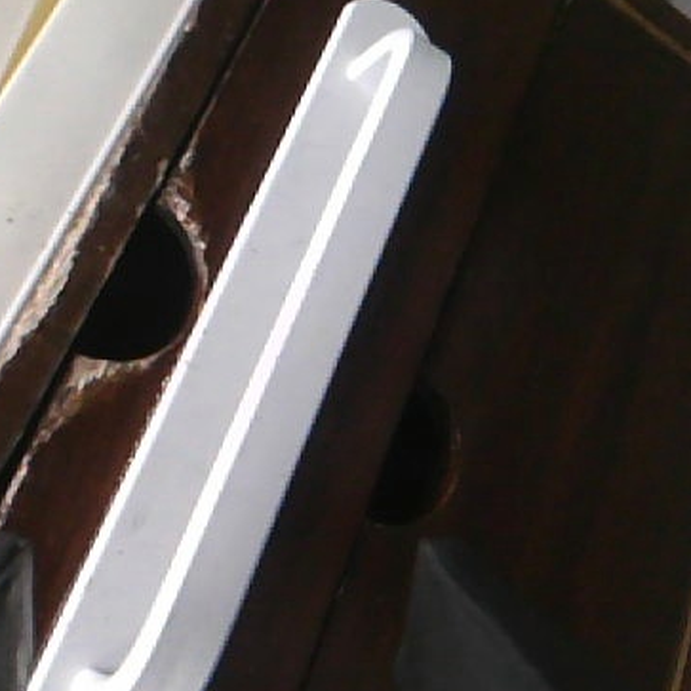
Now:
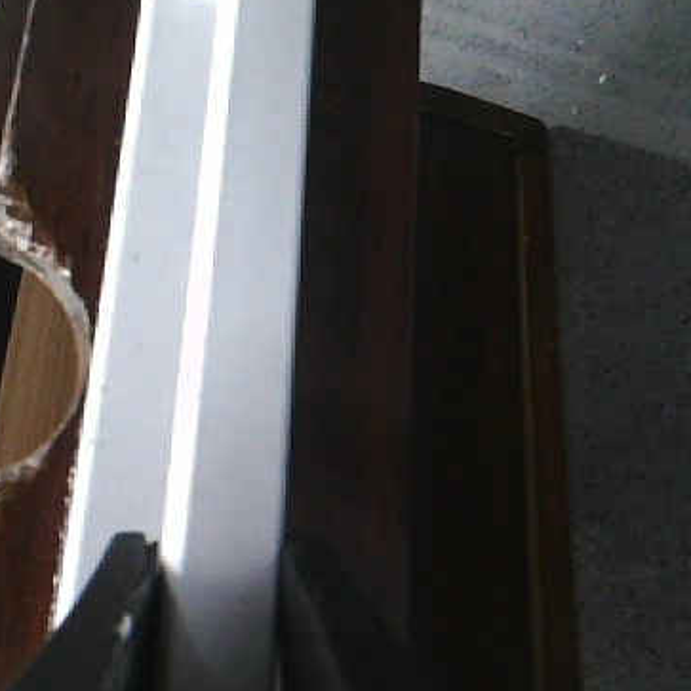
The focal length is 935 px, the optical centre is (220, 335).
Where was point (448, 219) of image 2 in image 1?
out of view
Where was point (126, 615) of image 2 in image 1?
on the gripper
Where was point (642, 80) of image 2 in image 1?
out of view
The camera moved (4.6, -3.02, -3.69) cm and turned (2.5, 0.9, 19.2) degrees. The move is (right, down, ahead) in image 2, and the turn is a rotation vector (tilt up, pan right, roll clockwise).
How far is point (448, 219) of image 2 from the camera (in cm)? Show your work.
Same point in image 1: out of view, so can't triangulate
Estimated depth: about 32.2 cm
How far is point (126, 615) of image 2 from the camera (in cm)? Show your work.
Same point in image 1: it moves with the camera, so can't triangulate
Estimated depth: about 9.0 cm
